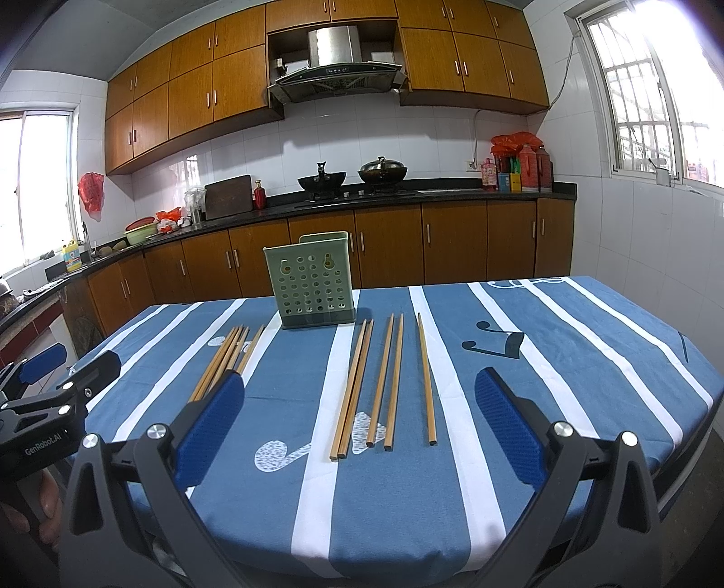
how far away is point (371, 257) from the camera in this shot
About 1583 millimetres
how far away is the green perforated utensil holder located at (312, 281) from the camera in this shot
About 433 millimetres
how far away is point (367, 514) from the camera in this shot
About 163 millimetres
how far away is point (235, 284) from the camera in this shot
About 1622 millimetres
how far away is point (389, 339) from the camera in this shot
About 394 millimetres
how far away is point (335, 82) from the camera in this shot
About 1420 millimetres
